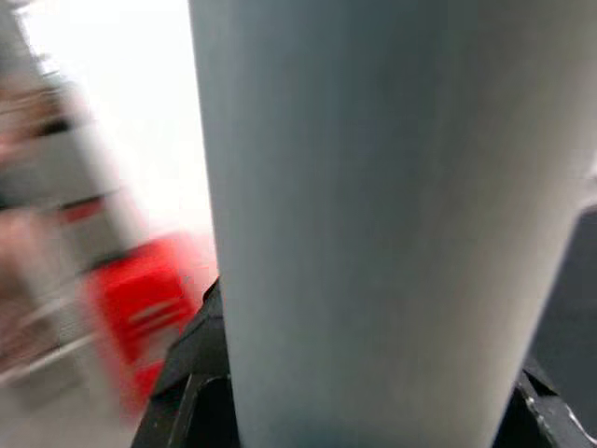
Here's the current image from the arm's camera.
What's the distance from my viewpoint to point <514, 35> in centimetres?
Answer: 4 cm
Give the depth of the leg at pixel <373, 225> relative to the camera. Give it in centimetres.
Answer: 4 cm
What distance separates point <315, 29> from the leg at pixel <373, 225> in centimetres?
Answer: 2 cm
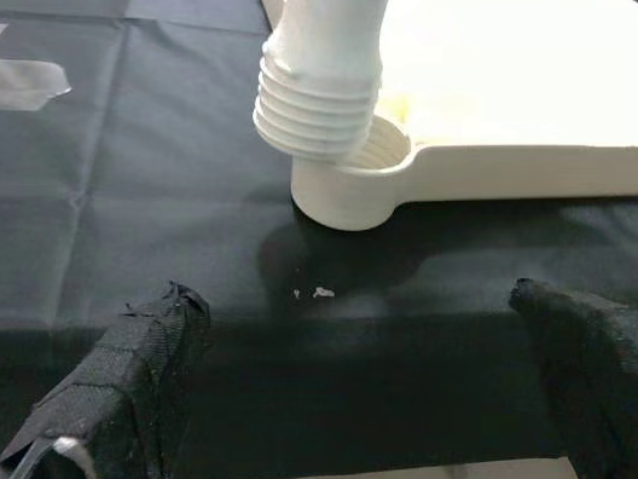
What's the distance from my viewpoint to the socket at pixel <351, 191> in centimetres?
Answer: 22 cm
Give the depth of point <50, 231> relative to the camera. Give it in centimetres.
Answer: 22 cm
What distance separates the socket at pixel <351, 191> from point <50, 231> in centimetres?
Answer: 13 cm
